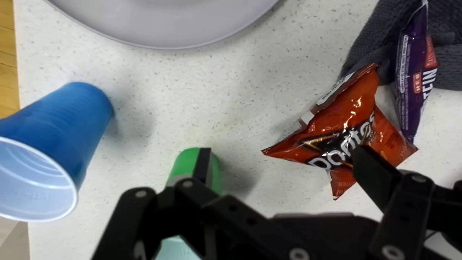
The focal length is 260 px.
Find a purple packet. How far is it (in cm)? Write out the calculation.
Location: (416, 59)
Edges: (395, 70), (436, 74)
Apparent size = sqrt((436 - 395)^2 + (74 - 70)^2) = 41 px
Actual size: about 3.8 cm
Distance = focal length * actual size / apparent size = 260 * 3.8 / 41 = 24.1 cm
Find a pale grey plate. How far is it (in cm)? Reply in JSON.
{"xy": [169, 24], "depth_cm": 23.7}
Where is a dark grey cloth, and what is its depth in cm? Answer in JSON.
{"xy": [374, 45], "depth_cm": 25.7}
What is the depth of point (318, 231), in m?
0.086
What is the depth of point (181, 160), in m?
0.317
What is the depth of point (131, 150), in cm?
33.3
